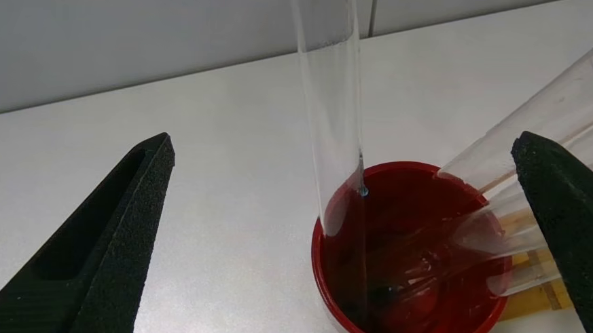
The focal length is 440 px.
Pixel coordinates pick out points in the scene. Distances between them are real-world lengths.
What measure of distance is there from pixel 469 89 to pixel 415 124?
5.1cm

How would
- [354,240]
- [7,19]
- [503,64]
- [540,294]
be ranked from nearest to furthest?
[354,240]
[540,294]
[7,19]
[503,64]

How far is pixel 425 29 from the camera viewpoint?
341 mm

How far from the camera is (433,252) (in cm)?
20.1

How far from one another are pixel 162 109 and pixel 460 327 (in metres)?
0.247

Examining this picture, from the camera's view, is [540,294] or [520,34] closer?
[540,294]

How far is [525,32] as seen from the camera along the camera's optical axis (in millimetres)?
334

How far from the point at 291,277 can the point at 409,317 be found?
0.264 ft

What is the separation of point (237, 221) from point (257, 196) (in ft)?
0.069

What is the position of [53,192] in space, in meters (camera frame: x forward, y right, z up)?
(0.302, -0.166, -0.018)

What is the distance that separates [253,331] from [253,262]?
40 mm

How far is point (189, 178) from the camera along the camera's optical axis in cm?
30.0

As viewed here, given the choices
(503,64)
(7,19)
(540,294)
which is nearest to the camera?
(540,294)

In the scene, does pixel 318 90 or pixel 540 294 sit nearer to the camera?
pixel 540 294

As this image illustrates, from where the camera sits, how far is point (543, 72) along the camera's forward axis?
31.7 centimetres

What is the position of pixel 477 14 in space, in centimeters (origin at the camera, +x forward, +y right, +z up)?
(34.9, 14.7, 12.3)

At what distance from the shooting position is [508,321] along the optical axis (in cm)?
24.9

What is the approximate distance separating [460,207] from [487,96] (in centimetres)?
15.7

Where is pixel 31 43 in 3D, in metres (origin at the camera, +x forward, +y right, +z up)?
(0.287, -0.172, 0.081)

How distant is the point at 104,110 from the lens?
328 mm

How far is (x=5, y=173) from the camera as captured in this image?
0.311m

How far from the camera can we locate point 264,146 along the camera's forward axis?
12.08 inches

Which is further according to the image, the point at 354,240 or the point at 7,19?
the point at 7,19
